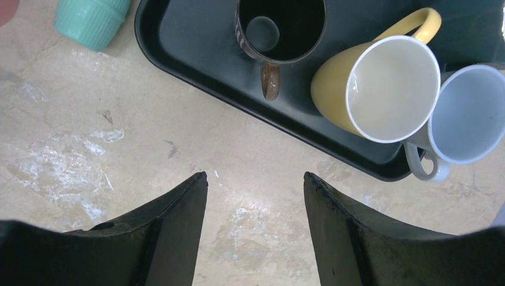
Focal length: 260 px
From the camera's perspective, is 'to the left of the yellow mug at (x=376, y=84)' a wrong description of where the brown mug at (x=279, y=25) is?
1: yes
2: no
2: no

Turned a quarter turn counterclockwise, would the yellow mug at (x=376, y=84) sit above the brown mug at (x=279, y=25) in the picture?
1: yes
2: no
1: yes

